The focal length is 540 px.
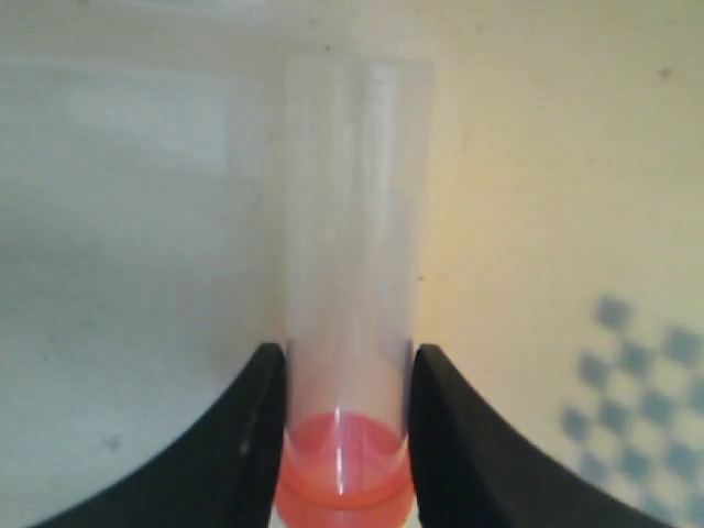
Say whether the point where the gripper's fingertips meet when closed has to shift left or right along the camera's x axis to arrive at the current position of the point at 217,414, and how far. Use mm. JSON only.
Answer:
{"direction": "left", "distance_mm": 21}

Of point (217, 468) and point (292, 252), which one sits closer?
point (217, 468)

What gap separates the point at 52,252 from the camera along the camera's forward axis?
109 mm

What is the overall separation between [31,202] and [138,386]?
4.9cm

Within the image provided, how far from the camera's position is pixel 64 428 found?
123 mm

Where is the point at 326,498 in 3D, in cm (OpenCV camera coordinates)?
(-0.5, 5.1, 10.9)

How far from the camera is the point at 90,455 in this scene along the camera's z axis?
0.420ft

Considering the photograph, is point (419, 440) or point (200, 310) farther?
point (200, 310)

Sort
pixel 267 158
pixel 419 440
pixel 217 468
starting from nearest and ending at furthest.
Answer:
pixel 217 468, pixel 419 440, pixel 267 158

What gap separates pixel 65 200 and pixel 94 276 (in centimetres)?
1.7

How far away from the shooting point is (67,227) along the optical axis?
0.108m

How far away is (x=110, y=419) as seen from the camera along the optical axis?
0.417 feet

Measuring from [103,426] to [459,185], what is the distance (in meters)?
0.102

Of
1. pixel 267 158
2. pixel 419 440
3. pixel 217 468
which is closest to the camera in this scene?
pixel 217 468

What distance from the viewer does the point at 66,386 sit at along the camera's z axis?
0.393 feet

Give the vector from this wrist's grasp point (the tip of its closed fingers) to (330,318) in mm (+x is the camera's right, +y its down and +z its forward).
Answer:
(-4, -13, 13)

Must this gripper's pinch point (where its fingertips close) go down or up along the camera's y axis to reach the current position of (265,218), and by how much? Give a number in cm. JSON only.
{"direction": "up", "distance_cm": 3.7}

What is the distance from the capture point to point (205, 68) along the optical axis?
0.363ft

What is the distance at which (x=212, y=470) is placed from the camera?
0.232 feet

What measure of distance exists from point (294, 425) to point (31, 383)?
2.26 inches

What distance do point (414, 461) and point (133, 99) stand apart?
0.089 meters

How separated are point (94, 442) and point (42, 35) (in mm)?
89

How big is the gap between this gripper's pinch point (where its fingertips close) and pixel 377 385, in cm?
2.0

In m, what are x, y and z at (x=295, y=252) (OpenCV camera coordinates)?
(-0.013, 0.003, 0.129)

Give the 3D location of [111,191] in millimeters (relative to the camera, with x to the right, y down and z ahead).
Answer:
(-48, -10, 110)

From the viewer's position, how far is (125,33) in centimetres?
10.1

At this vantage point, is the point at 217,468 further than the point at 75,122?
No
